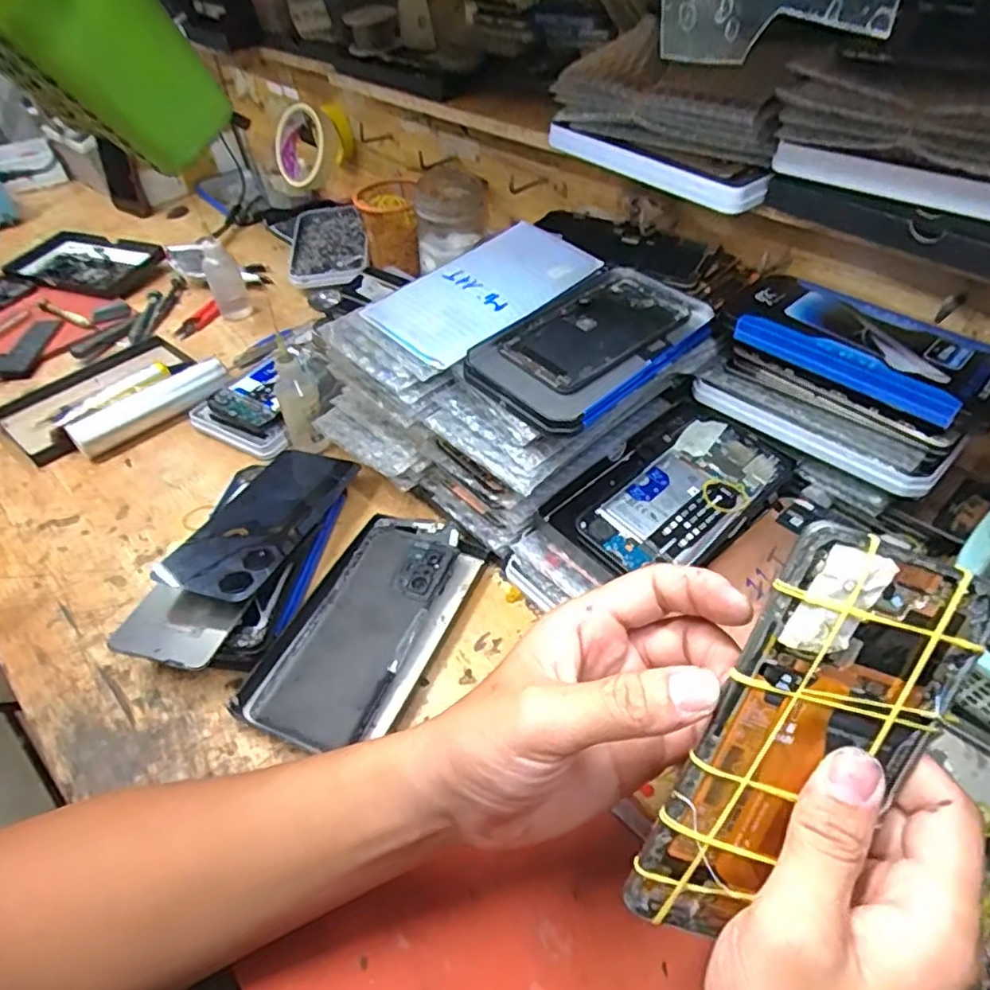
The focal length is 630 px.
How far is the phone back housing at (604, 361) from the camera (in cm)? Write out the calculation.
Edges: (507, 407), (689, 296)
Physical span ≈ 14.9 cm
Span in pixels = √((689 - 507)² + (407 - 296)²) = 213 px
Distance = focal length × physical span / span in pixels = 630 × 14.9 / 213 = 44.1 cm
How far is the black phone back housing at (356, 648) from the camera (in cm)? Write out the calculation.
Edges: (452, 526), (287, 744)
Physical span ≈ 18.7 cm
Span in pixels = √((452 - 287)² + (744 - 526)²) = 273 px
Distance = focal length × physical span / span in pixels = 630 × 18.7 / 273 = 43.2 cm
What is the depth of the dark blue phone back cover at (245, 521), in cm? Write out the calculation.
Edges: (193, 593), (336, 458)
Physical span ≈ 14.8 cm
Span in pixels = √((336 - 193)² + (593 - 458)²) = 197 px
Distance = focal length × physical span / span in pixels = 630 × 14.8 / 197 = 47.3 cm
